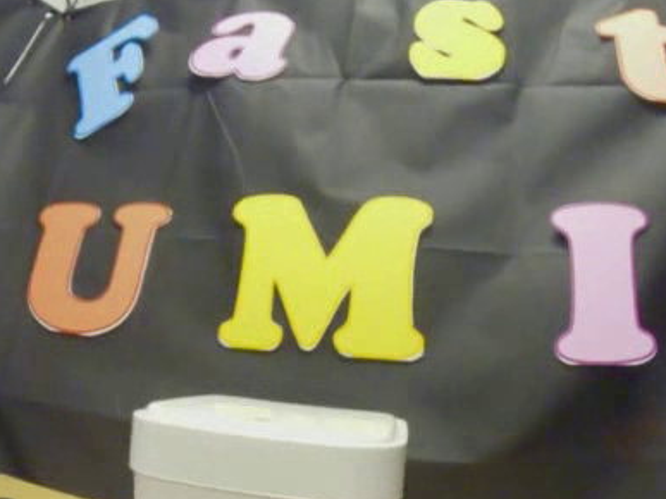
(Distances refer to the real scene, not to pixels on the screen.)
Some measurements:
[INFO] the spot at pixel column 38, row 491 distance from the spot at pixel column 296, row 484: 32.9 inches
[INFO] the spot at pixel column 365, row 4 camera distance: 44.2 inches
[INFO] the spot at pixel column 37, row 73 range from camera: 49.3 inches
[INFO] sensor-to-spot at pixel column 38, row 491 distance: 33.7 inches
